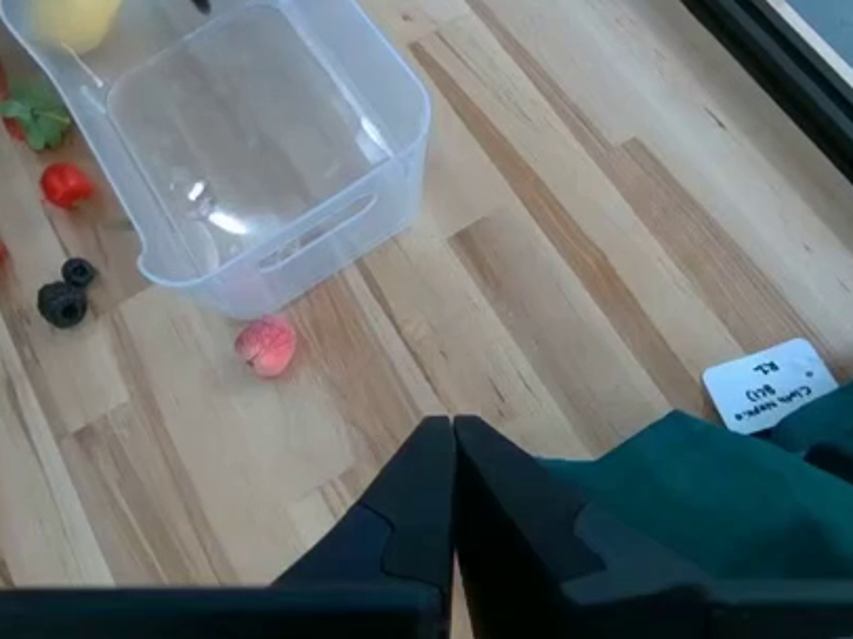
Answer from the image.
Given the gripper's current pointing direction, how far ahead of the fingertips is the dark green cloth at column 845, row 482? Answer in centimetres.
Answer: 13.3 cm
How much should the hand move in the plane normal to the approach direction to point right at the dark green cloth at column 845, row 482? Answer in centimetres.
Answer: right: 16.9 cm, down: 9.4 cm
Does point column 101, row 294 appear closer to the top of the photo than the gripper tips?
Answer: yes
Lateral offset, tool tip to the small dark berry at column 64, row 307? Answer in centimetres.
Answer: left: 18.2 cm
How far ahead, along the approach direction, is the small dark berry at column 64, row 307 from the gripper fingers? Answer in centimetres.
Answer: 24.4 cm
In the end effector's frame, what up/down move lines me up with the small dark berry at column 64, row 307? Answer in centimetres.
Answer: down: 6.0 cm
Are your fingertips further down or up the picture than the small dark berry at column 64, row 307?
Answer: down
